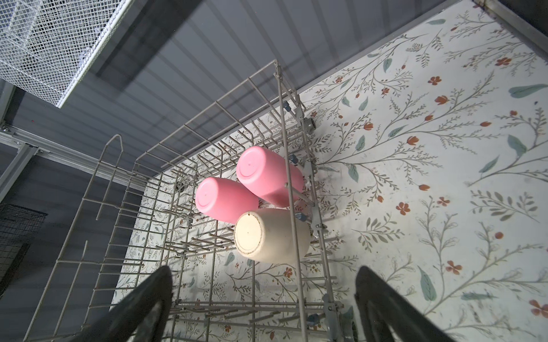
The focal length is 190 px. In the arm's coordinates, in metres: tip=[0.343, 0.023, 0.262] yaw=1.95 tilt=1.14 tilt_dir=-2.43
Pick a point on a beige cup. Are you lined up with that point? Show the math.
Beige cup: at (267, 237)
Going straight down, the gripper lands at: (364, 289)
Offset right in the image: about -0.068 m
Offset up in the image: about 0.049 m
Image right, in the arm's axes = (cos(yaw), sin(yaw)) = (cos(1.95), sin(1.95)) = (-0.370, 0.929)
Image up, in the arm's axes = (-sin(yaw), cos(yaw)) = (-0.929, -0.370)
Move = offset right * image right + offset up * image up = -0.068 * (-0.370, 0.929) + 0.049 * (-0.929, -0.370) = (-0.020, -0.081) m
Target = tip + move = (0.343, 0.023) + (-0.020, -0.081) = (0.323, -0.058) m
Length of the move = sqrt((-0.020)^2 + (-0.081)^2) = 0.083 m
Lined up (within 0.02 m)? 0.083 >= 0.02, so no
